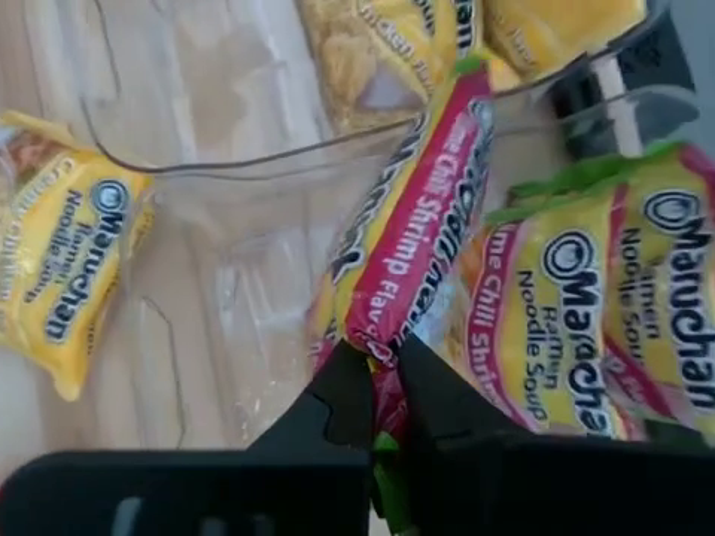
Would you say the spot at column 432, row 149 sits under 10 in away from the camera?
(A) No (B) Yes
B
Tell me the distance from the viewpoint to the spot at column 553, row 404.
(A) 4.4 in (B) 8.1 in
B
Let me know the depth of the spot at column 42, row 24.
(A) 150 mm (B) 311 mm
B
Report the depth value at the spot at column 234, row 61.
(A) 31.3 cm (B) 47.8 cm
A
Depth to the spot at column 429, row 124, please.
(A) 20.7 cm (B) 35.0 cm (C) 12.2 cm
C
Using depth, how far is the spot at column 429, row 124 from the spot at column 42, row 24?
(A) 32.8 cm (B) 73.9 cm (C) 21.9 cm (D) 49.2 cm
A
